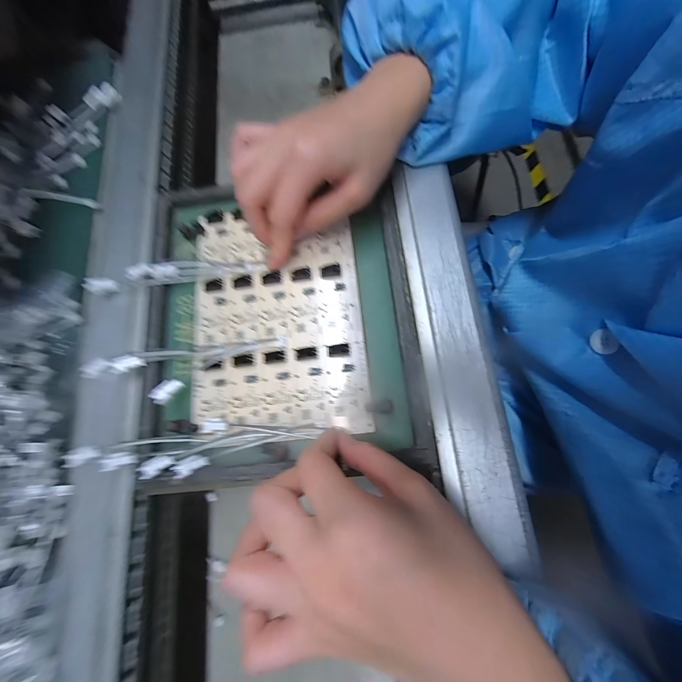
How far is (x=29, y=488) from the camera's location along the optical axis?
0.609 ft

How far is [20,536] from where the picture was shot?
7.04 inches

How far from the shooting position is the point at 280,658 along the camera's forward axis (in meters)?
0.124

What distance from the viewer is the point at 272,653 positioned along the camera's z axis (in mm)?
124

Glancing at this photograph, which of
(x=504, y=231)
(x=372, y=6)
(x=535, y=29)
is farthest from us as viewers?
(x=504, y=231)

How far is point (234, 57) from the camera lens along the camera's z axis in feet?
1.503

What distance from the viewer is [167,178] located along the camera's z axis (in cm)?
28.0

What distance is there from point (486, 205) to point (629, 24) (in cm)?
86.2

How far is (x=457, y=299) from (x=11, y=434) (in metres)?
0.317

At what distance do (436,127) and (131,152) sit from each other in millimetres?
280

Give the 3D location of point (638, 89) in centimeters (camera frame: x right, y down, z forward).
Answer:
(18.8, -15.9, 18.5)

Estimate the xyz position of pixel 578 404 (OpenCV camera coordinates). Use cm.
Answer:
(20.0, 5.4, 24.6)

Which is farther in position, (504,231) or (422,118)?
(504,231)

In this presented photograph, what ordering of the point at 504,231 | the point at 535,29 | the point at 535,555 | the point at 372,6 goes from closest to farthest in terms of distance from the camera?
the point at 535,555 < the point at 372,6 < the point at 535,29 < the point at 504,231

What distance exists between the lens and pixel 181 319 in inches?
9.26

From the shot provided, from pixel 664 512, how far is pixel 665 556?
0.079ft

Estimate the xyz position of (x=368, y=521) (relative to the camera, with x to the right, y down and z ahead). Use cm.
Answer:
(1.1, 7.4, 11.9)

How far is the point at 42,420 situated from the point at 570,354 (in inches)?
16.28

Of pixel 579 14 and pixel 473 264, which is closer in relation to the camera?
pixel 579 14

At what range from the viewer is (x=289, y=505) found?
13.9 cm

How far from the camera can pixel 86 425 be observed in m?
0.220

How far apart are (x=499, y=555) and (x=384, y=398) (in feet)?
0.366

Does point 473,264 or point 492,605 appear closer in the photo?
point 492,605
